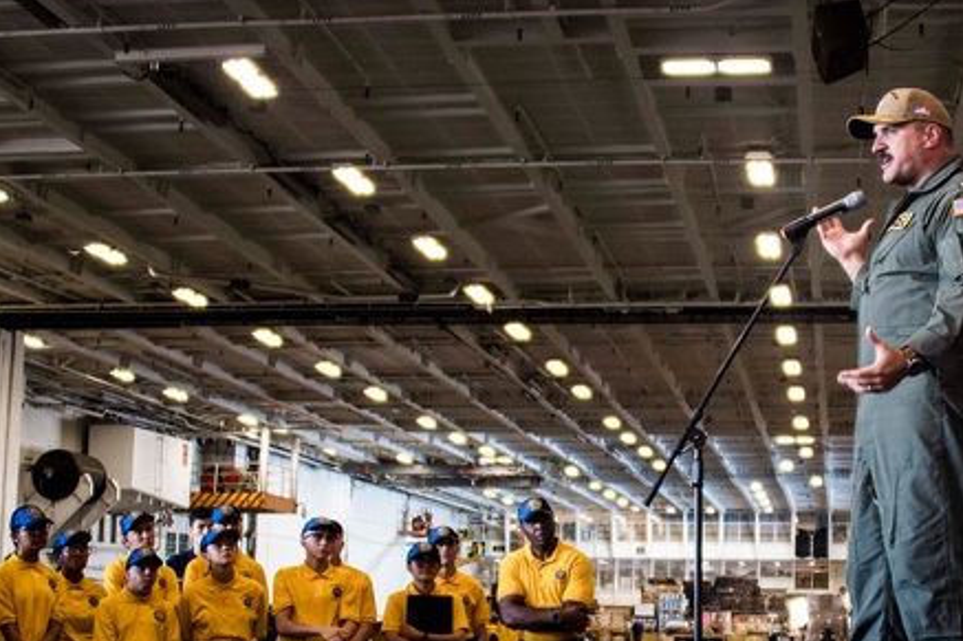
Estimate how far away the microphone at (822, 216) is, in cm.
387.5
